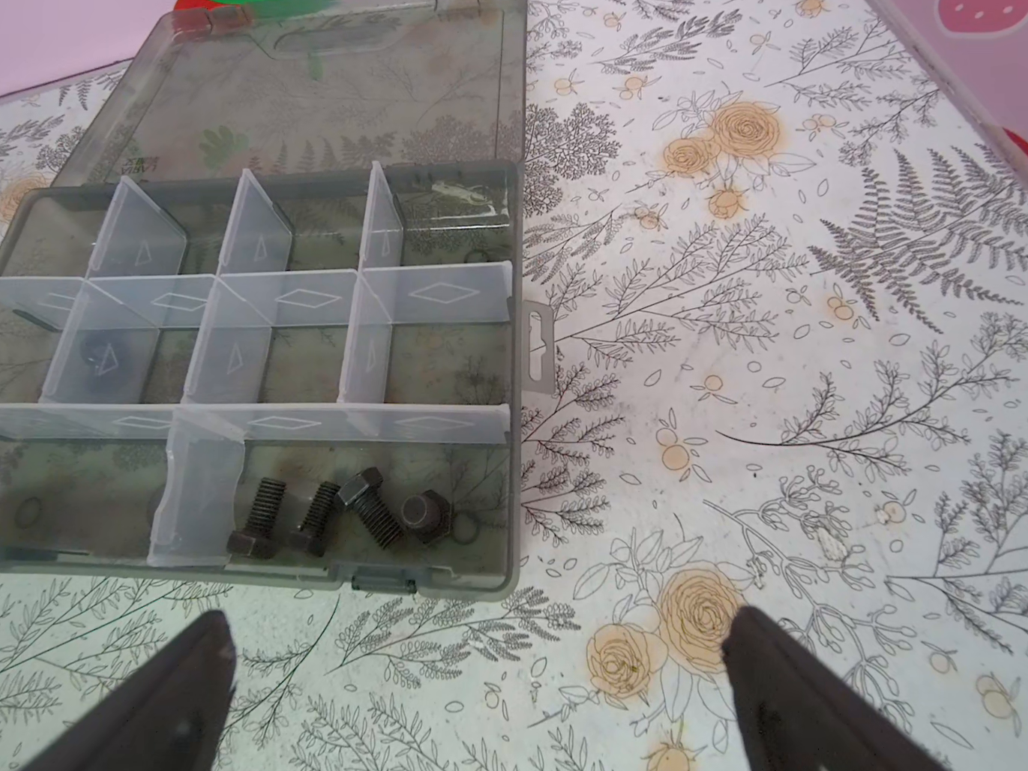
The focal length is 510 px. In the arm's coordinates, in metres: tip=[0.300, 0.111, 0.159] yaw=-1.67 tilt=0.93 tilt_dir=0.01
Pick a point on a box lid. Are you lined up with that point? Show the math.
Box lid: at (331, 70)
Going straight down, the gripper lands at: (523, 628)
Offset right in the image ~ -0.131 m
Offset up in the image ~ 0.354 m
Image right, in the arm's axes = (cos(yaw), sin(yaw)) = (cos(-1.67), sin(-1.67)) = (-0.099, -0.995)
Image up, in the arm's axes = (-sin(yaw), cos(yaw)) = (0.995, -0.099)
Move = offset right * image right + offset up * image up = -0.131 * (-0.099, -0.995) + 0.354 * (0.995, -0.099) = (0.365, 0.095) m
New position = tip + move = (0.300, 0.111) + (0.365, 0.095) = (0.665, 0.206) m
Length of the move = sqrt(0.365**2 + 0.095**2) = 0.377 m
Lined up (within 0.02 m)? 0.377 >= 0.02, so no
